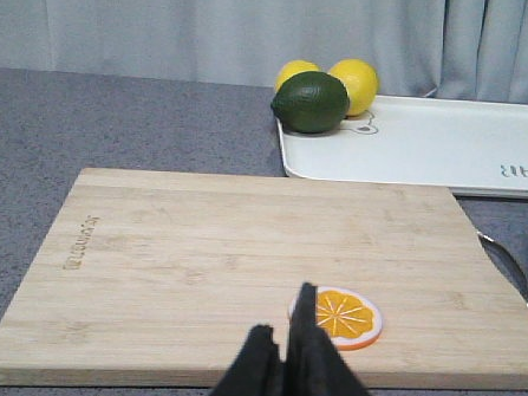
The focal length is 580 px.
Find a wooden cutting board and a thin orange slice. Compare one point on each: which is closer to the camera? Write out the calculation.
Wooden cutting board: at (269, 263), depth ≈ 40.5 cm
Thin orange slice: at (338, 316), depth ≈ 35.6 cm
Depths: 35.6 < 40.5
Closer to the camera: thin orange slice
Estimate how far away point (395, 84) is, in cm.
83.2
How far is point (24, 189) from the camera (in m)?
0.498
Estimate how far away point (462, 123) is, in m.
0.737
